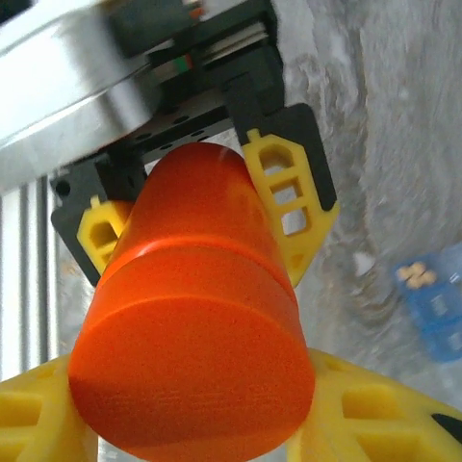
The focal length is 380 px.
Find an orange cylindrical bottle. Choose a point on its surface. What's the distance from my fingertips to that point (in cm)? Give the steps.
Where the fingertips would meet: pixel (188, 373), depth: about 9.3 cm
Orange cylindrical bottle: pixel (190, 365), depth: about 6.9 cm
Forward = object depth - fingertip depth = 6.9 - 9.3 = -2.4 cm
Right of the fingertips: about 0.0 cm
Down from the fingertips: about -1.1 cm
Straight-line distance = sqrt(forward^2 + right^2 + down^2) = sqrt((-2.4)^2 + 0.0^2 + (-1.1)^2) = 2.6 cm
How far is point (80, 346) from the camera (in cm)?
6.9
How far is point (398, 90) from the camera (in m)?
0.378
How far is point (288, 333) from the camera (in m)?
0.066
